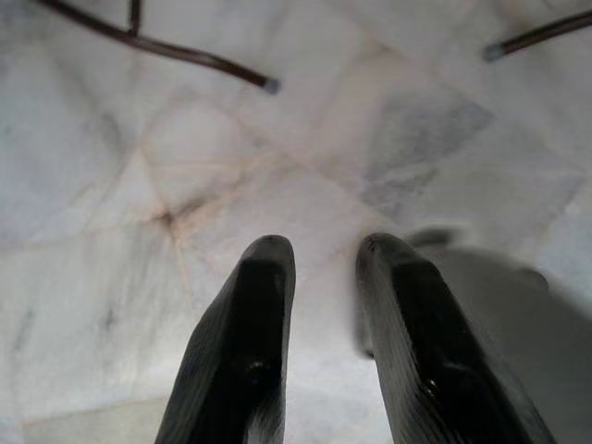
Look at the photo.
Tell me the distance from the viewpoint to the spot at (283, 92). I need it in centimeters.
67.5 centimeters

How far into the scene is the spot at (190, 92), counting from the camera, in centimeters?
69.2 centimeters

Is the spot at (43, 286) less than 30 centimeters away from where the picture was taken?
no

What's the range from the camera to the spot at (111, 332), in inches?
27.1 inches

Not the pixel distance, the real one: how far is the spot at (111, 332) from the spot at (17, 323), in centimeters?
19.1 centimeters

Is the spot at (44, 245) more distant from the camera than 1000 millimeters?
no

